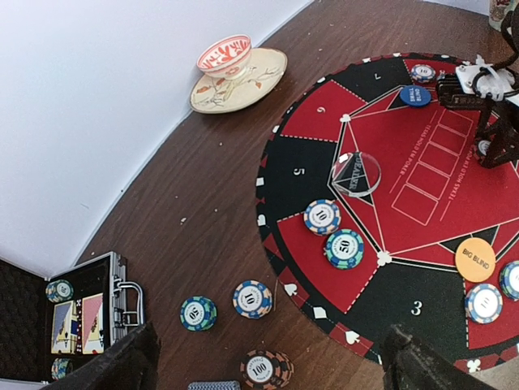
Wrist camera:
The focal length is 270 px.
Question: Give me the side offset to the blue disc at (413, 95), measured from the fingertips.
Answer: right 21.4 cm

Question: Give the vertical distance between the gripper's pointing direction and the blue disc at (413, 95) in the hand-mounted camera view.
Answer: up 9.0 cm

Question: if the hand moves 50 cm straight ahead, does it still fall short of the blue disc at (413, 95)
(yes/no)
Answer: no

